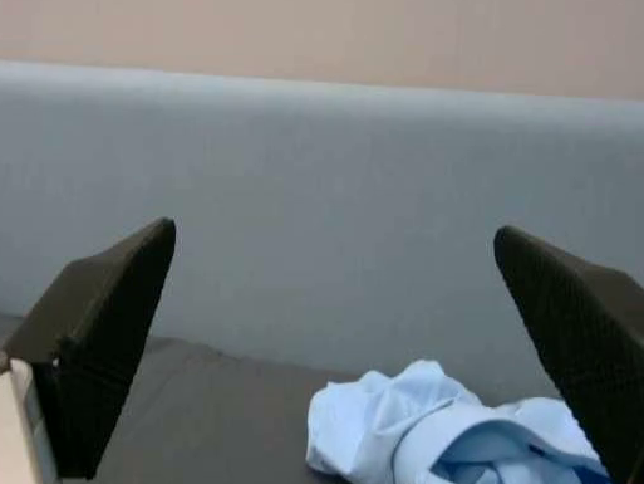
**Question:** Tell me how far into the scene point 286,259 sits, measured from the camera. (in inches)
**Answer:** 27.6

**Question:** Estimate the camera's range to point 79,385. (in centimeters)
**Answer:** 7.6

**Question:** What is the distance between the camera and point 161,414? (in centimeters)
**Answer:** 52.8

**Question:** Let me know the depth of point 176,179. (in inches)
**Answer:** 27.5

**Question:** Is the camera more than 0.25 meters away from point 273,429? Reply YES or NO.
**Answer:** YES.

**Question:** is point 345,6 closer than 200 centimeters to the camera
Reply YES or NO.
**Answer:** YES.

